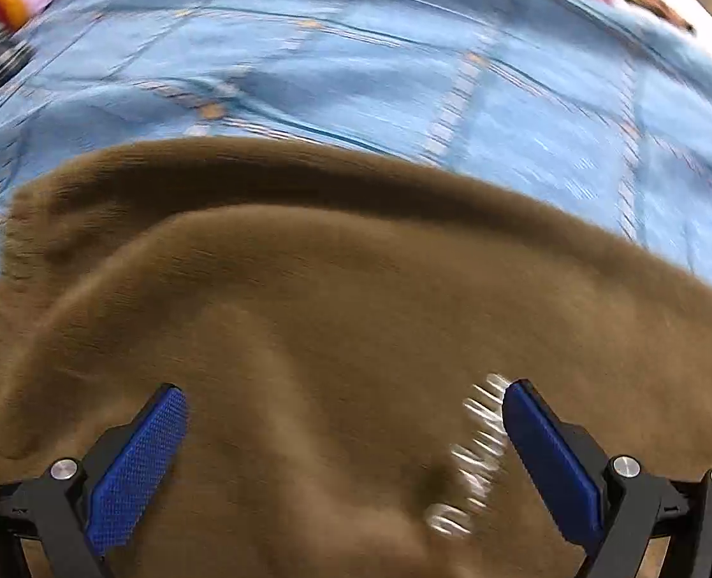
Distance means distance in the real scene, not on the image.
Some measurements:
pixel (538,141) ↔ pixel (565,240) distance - 9.0 cm
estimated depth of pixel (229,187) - 15.4 cm
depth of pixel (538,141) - 21.7 cm
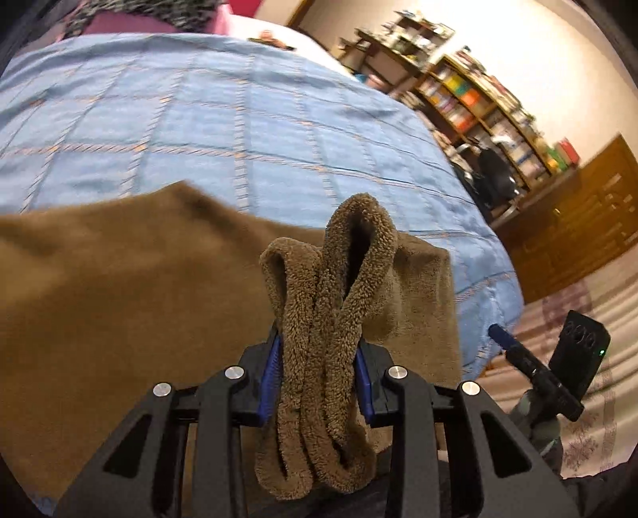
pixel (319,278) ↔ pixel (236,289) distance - 11.4 cm
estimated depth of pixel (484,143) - 161.9 cm
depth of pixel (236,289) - 18.9 cm
